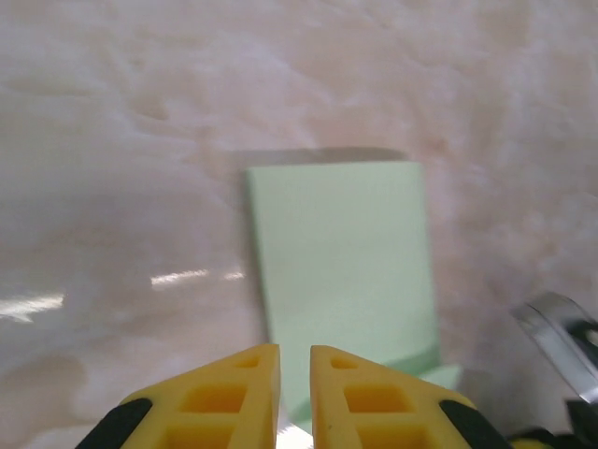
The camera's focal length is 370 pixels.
(1) How far off is the paper seen at <342, 263> from point <144, 345>?
[A] 9.1 centimetres
[B] 3.0 centimetres
[C] 5.2 centimetres
Solution: A
(2) How far from the camera would you say the paper seen at <342, 263> is?
[A] 6.3 centimetres
[B] 17.3 centimetres
[C] 10.4 centimetres
Solution: B
(3) i need the depth for point <509, 159>
[A] 23.7 centimetres
[B] 12.8 centimetres
[C] 43.9 centimetres
[D] 6.9 centimetres
Solution: A
(4) Compute the norm of the vector from point <509, 159> to point <283, 233>.
[A] 31.5 centimetres
[B] 9.2 centimetres
[C] 17.0 centimetres
[D] 58.2 centimetres
Solution: C
(5) What distance is point <102, 206> from the camera at?
[A] 19.6 centimetres
[B] 13.0 centimetres
Solution: B
(6) camera to point <348, 123> distance pls
[A] 27.8 centimetres
[B] 18.1 centimetres
Solution: B
